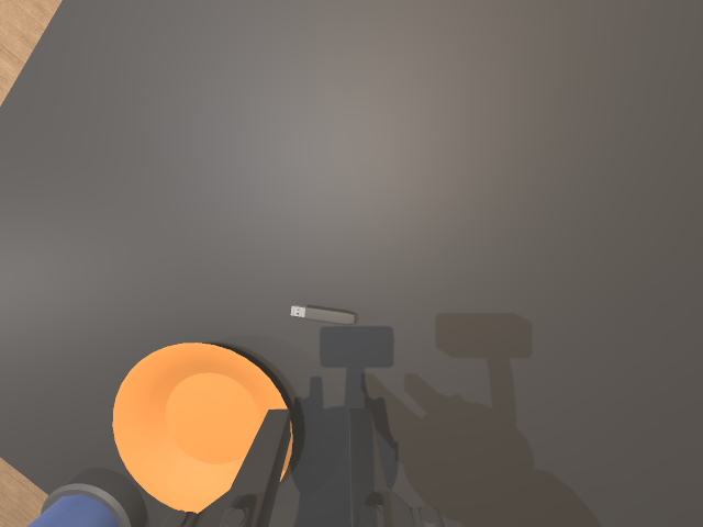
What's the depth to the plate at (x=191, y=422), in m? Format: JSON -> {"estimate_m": 0.248}
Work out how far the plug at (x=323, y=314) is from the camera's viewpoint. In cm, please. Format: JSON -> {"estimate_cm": 22.4}
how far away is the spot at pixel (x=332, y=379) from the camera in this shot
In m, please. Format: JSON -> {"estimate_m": 0.240}
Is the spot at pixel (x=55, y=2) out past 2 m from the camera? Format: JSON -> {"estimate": false}
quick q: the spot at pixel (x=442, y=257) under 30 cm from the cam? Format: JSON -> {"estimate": true}
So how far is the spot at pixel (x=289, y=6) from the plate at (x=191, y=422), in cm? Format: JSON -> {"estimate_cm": 35.9}
